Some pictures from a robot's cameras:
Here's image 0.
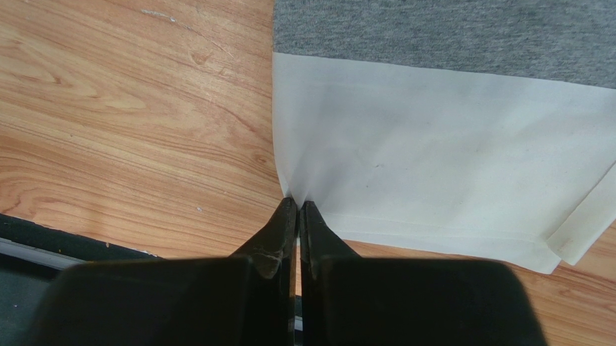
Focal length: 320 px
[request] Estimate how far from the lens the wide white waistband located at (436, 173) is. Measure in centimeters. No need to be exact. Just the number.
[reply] 14
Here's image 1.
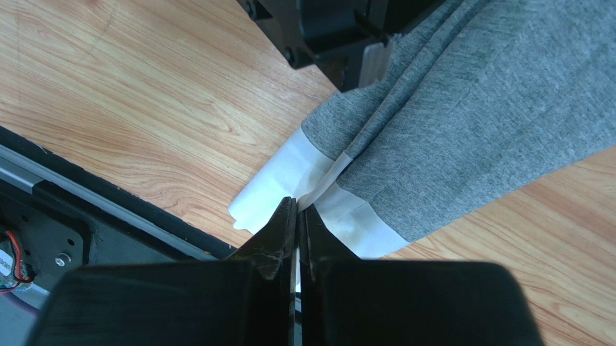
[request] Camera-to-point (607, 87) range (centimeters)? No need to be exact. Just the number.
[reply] 12
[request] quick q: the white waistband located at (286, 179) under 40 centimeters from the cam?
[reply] Yep
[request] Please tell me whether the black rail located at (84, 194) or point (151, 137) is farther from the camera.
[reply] black rail located at (84, 194)
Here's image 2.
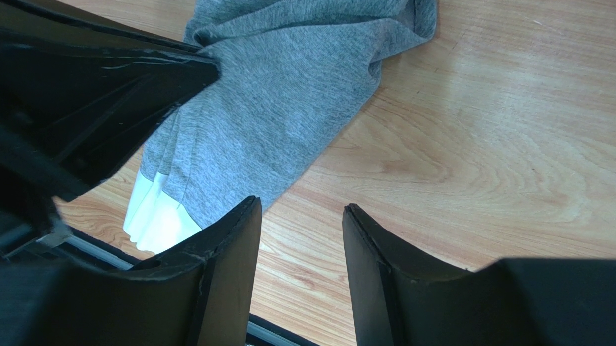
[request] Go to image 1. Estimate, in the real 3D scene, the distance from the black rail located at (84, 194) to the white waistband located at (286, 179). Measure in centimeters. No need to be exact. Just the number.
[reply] 17
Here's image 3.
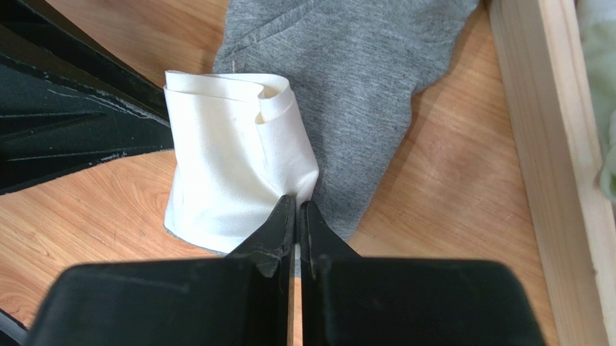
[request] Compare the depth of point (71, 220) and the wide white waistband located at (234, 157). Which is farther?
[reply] point (71, 220)
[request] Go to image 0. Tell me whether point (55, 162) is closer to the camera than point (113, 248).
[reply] Yep
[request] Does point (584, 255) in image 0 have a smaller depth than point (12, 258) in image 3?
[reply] Yep
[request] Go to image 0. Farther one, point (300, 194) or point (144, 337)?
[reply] point (300, 194)
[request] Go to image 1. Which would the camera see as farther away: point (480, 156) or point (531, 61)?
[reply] point (480, 156)
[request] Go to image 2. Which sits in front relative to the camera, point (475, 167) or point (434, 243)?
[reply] point (475, 167)
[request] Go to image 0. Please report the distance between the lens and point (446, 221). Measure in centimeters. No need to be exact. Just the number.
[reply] 16
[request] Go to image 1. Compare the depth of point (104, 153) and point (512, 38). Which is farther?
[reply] point (104, 153)
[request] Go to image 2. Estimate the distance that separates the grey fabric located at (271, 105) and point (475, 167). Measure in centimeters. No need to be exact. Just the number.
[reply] 10
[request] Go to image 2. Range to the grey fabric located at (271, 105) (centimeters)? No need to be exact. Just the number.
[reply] 16
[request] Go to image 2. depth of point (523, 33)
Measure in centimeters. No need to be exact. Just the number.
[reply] 13
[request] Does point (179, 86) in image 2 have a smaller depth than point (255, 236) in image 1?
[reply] Nope
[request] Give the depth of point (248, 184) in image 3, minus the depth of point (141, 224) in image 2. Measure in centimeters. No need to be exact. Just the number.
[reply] -9
